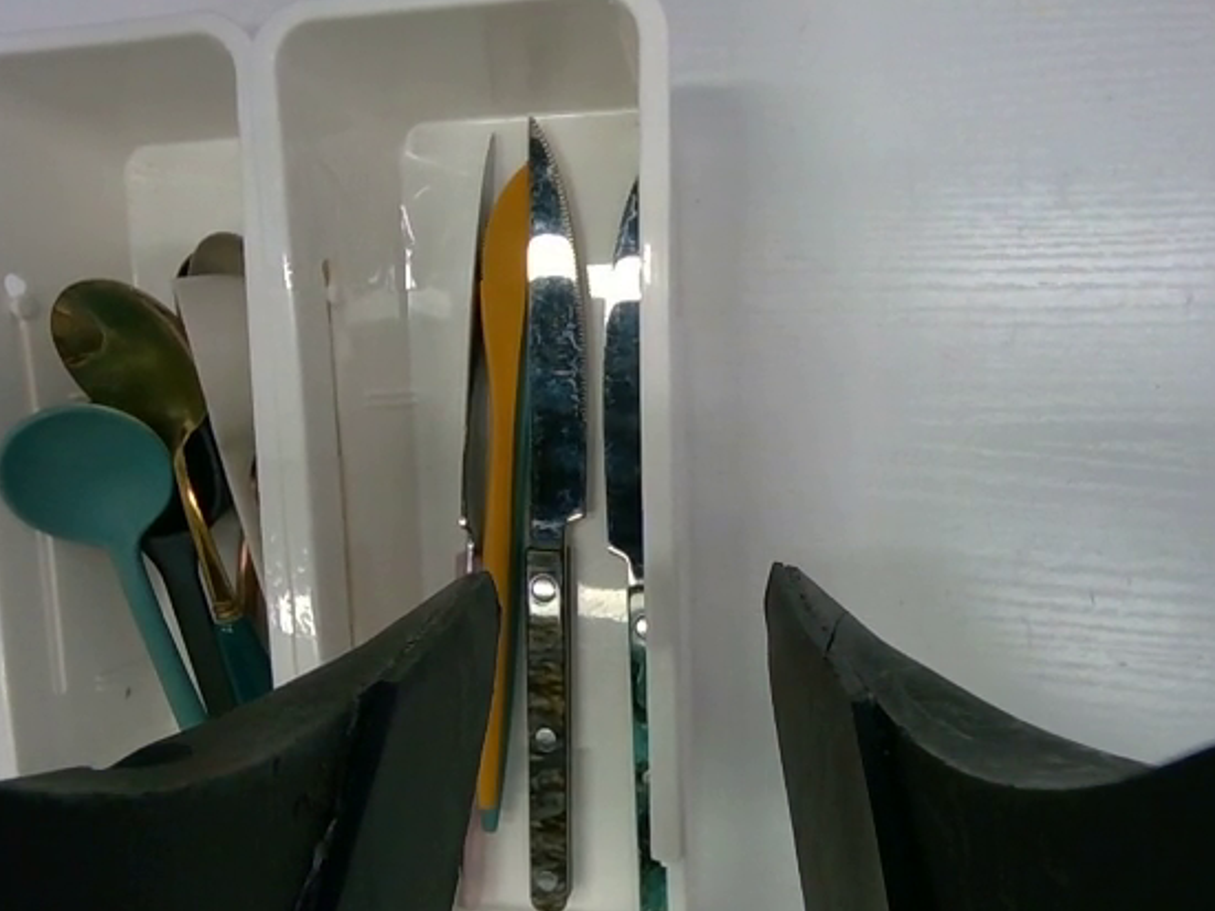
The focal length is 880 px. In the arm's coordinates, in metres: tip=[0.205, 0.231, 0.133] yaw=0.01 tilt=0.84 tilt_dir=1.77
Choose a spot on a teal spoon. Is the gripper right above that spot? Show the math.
Teal spoon: pixel (80, 468)
Where the gripper would land: (684, 553)
Error right in the picture ≈ -0.173 m
Error up in the picture ≈ 0.019 m
Picture right, in the arm's axes = (cos(yaw), sin(yaw)) = (cos(0.01), sin(0.01)) = (1.000, 0.010)
Picture up, in the arm's axes = (-sin(yaw), cos(yaw)) = (-0.010, 1.000)
Move = error right · picture right + error up · picture up = -0.173 · (1.000, 0.010) + 0.019 · (-0.010, 1.000) = (-0.173, 0.017) m
Target = tip + move = (0.205, 0.231) + (-0.173, 0.017) = (0.032, 0.248) m
Distance to move = √((-0.173)² + 0.017²) = 0.174 m
Lined up (within 0.02 m)? 0.174 ≥ 0.02, so no
